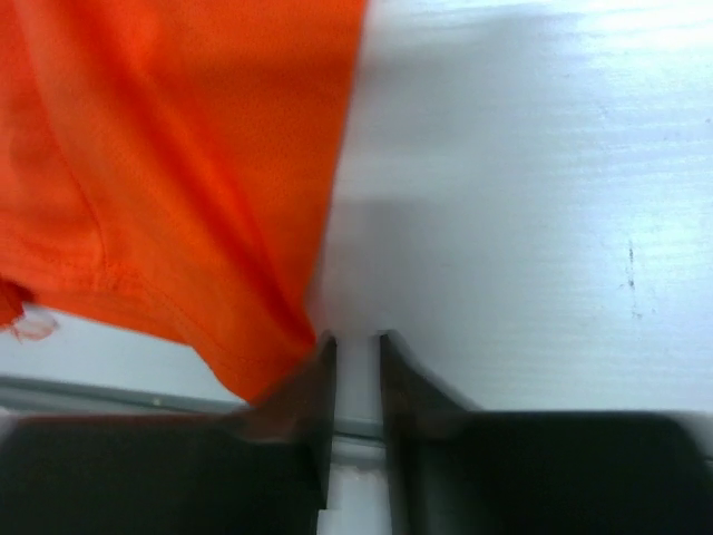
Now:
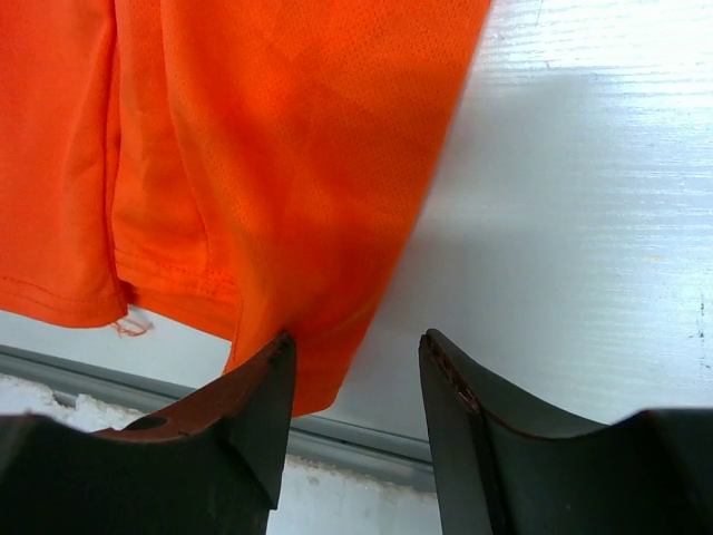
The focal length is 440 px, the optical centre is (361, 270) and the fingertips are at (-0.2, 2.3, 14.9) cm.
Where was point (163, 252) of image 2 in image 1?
[48, 245]
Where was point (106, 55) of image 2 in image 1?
out of view
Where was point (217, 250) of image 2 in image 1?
[113, 239]
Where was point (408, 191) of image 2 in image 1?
[320, 149]
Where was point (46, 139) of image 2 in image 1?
out of view
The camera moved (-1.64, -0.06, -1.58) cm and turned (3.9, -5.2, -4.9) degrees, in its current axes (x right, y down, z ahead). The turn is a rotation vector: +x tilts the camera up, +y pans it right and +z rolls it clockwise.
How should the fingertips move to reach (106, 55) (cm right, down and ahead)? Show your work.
Match in image 1: out of view, so can't triangulate
Depth ≈ 17.1 cm
Right of the camera ≈ -10.1 cm
Down from the camera ≈ -8.5 cm
From the fingertips = (right, down, depth) − fingertips = (-10.1, -8.5, 17.1) − (-0.2, 2.3, 14.9) = (-9.9, -10.8, 2.2) cm
Between the fingers? no
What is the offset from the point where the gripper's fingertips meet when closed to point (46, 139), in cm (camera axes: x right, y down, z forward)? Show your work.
Match in image 1: out of view, so can't triangulate
Depth ≈ 19.6 cm
Right of the camera ≈ -14.3 cm
Down from the camera ≈ -5.9 cm
From the fingertips = (right, down, depth) − fingertips = (-14.3, -5.9, 19.6) − (-0.2, 2.3, 14.9) = (-14.1, -8.2, 4.7) cm
Between the fingers? no
